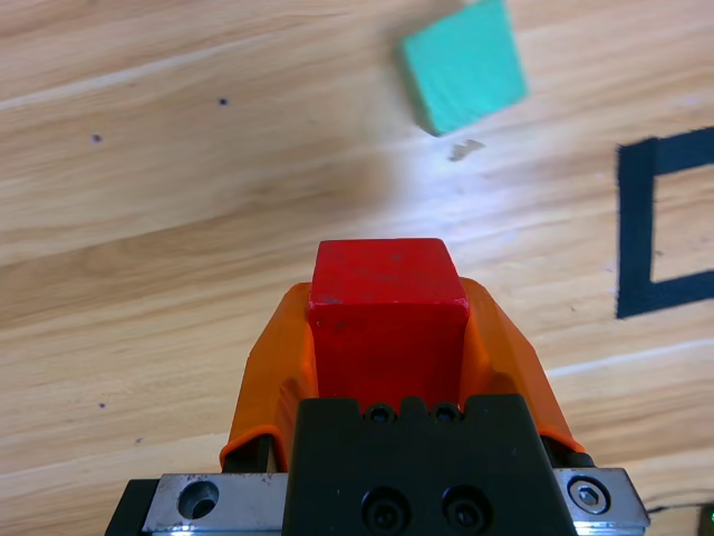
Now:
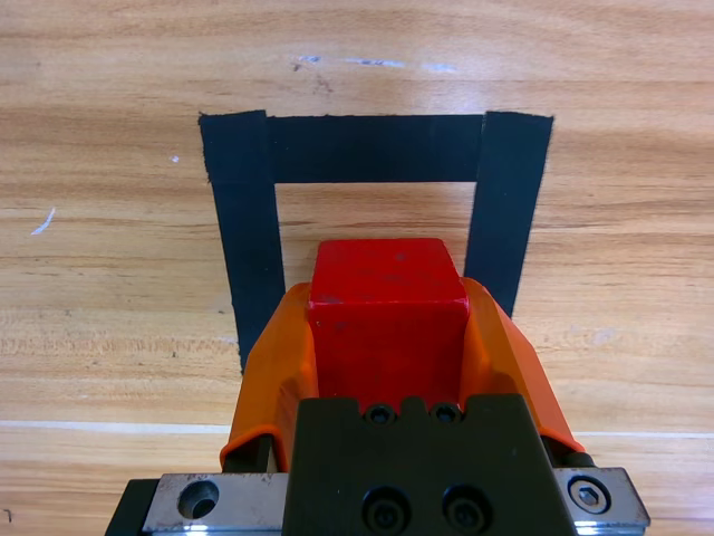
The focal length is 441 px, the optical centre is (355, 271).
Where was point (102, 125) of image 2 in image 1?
[559, 165]
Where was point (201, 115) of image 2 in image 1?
[618, 146]
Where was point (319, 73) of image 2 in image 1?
[689, 108]
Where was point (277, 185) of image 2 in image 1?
[657, 178]
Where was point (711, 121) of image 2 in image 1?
out of view
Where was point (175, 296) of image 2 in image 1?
[581, 266]
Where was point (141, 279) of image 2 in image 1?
[561, 259]
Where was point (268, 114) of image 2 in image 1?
[657, 137]
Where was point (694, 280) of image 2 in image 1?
out of view
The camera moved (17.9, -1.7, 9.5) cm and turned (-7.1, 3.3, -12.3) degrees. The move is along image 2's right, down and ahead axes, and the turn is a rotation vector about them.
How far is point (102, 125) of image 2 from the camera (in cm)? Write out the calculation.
Same point in image 1: (559, 165)
Lens distortion: small
Without the rotation = (559, 165) rotated by (7.1, -3.3, 12.3) degrees = (559, 154)
Parallax in x = 559 - 102 = 457 px
Pixels from centre = 559 - 355 = 204 px
Depth = (focal length · move right - pixels from centre · move ahead) / parallax = (441 · 17.9 - 204 · 9.5) / 457 = (7893.9 - 1938) / 457 = 5955.9 / 457 = 13.0 cm
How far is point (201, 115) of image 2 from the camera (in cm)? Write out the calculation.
Same point in image 1: (618, 146)
Lens distortion: small
Without the rotation = (618, 146) rotated by (7.1, -3.3, 12.3) degrees = (619, 148)
Parallax in x = 619 - 201 = 418 px
Pixels from centre = 619 - 355 = 264 px
Depth = (focal length · move right - pixels from centre · move ahead) / parallax = (441 · 17.9 - 264 · 9.5) / 418 = (7893.9 - 2508) / 418 = 5385.9 / 418 = 12.9 cm
